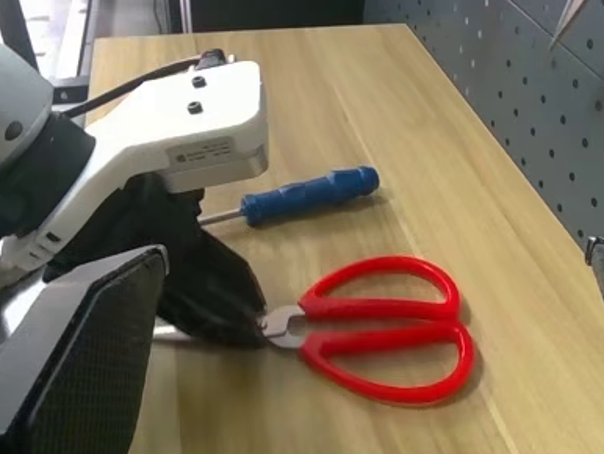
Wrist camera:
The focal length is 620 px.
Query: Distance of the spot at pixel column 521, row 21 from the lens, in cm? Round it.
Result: Depth: 40cm.
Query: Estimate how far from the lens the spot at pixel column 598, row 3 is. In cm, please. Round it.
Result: The depth is 32cm.
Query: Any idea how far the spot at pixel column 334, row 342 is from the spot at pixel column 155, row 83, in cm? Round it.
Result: They're about 14cm apart.
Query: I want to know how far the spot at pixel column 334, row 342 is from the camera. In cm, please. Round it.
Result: It's about 30cm away.
